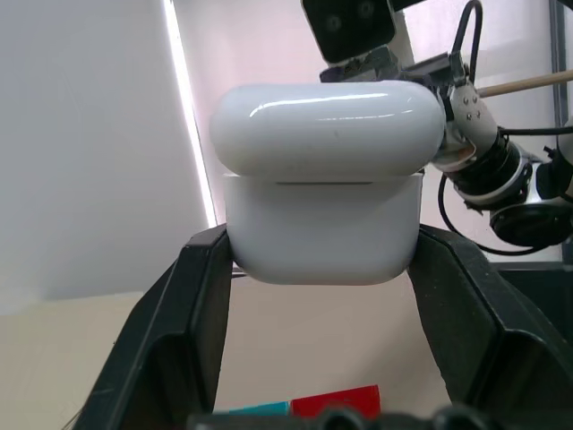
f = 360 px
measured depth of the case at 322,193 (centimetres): 8.4
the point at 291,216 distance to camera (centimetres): 8.6
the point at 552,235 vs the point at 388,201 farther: point at 552,235
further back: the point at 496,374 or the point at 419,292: point at 419,292
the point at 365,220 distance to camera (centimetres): 8.4
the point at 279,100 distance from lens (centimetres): 7.1
